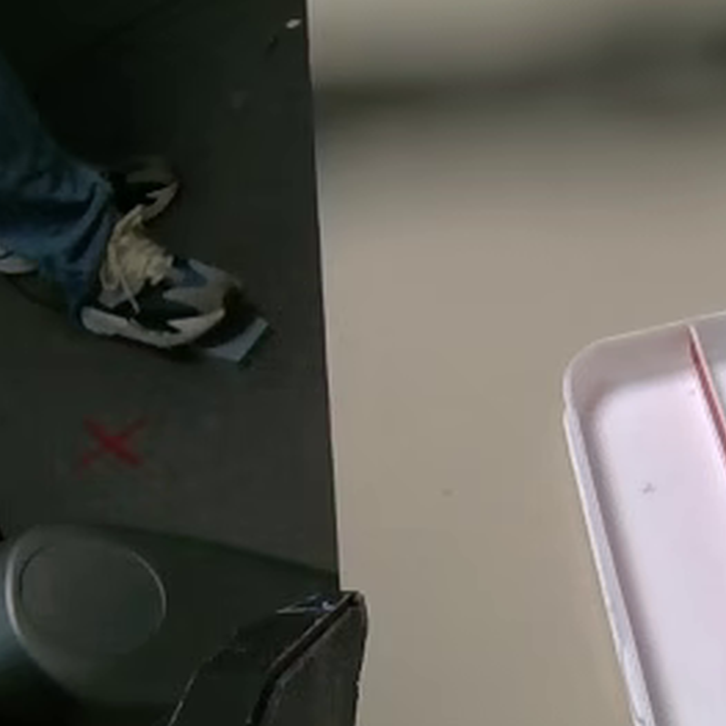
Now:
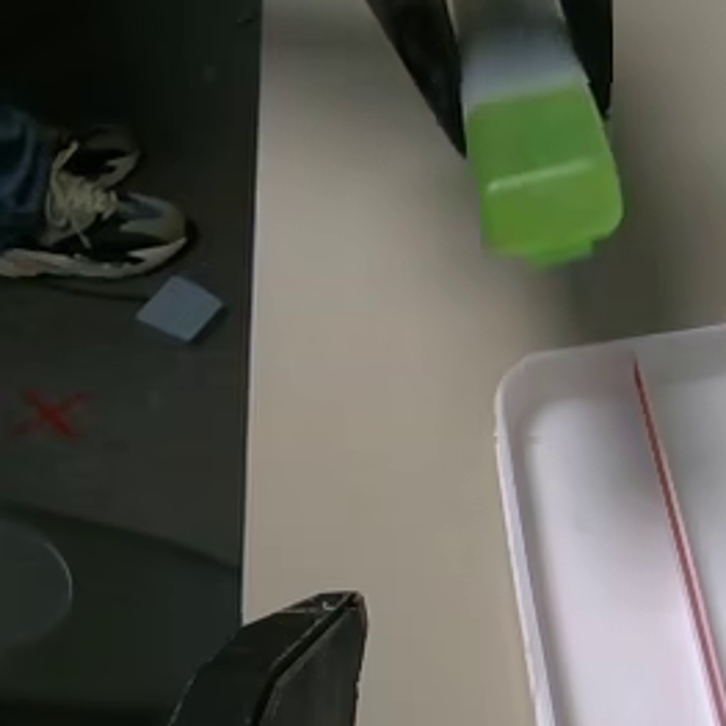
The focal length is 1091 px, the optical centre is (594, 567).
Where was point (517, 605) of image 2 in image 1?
[598, 577]
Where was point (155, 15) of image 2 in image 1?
[184, 48]
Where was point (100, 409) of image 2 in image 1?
[159, 435]
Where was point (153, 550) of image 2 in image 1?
[235, 558]
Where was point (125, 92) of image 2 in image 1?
[161, 126]
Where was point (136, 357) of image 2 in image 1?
[189, 382]
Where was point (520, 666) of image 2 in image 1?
[605, 633]
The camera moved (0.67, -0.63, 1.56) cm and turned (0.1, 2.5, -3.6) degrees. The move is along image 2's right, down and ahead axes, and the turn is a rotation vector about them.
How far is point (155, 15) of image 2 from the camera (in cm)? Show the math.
Same point in image 1: (184, 48)
Lens distortion: too large to triangulate
Depth by eye ≈ 155.7 cm
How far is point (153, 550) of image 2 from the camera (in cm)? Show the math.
Same point in image 1: (235, 558)
Lens distortion: small
With the camera's turn undone = (235, 558) rotated by (-0.1, -2.5, 3.6) degrees = (183, 535)
Parallax in x = 183 - 153 = 30 px
Pixels from centre = 183 - 594 = -411 px
Depth = (focal length × move right - pixels from centre × move ahead) / parallax = (1091 × 0.67 - (-411) × 1.56) / 30 = (730.97 - (-641.16)) / 30 = 1372.13 / 30 = 45.7 cm
